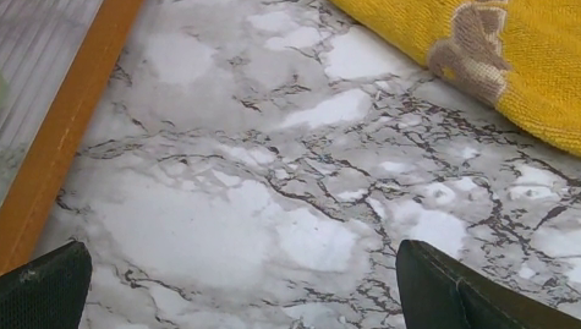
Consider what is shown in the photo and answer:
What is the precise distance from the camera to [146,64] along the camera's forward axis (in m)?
0.27

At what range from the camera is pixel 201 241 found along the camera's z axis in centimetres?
21.2

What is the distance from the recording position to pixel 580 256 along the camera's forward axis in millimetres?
189

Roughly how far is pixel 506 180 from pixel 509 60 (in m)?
0.05

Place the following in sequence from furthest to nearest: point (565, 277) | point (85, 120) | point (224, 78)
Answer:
1. point (224, 78)
2. point (85, 120)
3. point (565, 277)

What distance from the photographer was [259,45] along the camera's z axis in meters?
0.27

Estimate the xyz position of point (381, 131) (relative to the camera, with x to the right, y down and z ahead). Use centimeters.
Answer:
(3.8, -1.4, 23.0)

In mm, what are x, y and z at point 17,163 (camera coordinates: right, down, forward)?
(-129, -1, 244)

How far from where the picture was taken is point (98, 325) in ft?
0.65

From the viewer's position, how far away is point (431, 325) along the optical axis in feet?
0.40

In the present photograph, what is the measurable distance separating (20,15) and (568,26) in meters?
0.29

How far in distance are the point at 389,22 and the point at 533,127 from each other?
0.08m

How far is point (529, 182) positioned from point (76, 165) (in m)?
0.19

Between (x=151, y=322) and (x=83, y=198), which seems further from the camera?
(x=83, y=198)

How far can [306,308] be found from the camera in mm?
191

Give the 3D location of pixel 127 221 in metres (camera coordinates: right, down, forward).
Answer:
(-0.069, 0.024, 0.221)

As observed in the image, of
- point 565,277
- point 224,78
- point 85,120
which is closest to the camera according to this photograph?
point 565,277

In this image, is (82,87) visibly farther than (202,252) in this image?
Yes

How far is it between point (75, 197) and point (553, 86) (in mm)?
206

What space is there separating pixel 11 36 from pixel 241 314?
214 millimetres

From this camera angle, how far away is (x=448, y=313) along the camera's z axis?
0.363 feet

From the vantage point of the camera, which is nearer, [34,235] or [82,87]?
[34,235]

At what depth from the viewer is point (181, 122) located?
24.7cm
